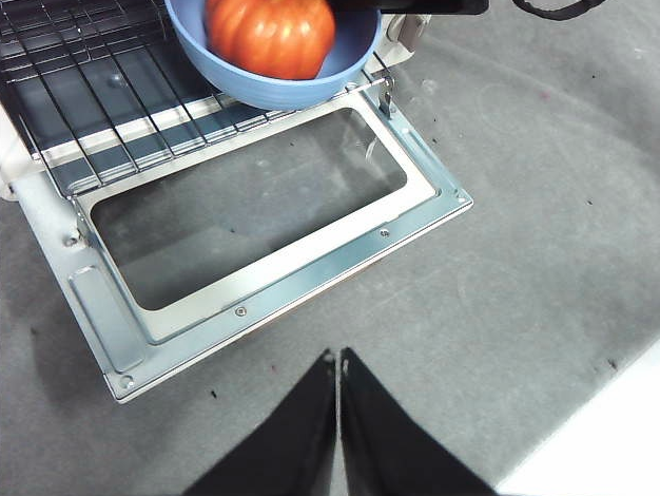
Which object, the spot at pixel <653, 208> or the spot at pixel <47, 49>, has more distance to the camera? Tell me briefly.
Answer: The spot at pixel <653, 208>, it's more distant.
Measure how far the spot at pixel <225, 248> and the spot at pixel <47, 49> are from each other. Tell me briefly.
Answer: About 18.8 centimeters apart.
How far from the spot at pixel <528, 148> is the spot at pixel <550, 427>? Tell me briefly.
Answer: Somewhere around 27.3 centimeters.
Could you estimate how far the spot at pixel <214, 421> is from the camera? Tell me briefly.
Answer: About 31.8 centimeters from the camera.
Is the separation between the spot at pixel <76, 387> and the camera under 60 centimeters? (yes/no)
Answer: yes
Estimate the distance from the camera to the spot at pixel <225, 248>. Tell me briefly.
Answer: 37.3 centimeters from the camera.
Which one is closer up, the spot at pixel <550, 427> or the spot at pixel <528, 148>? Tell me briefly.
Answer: The closer one is the spot at pixel <550, 427>.
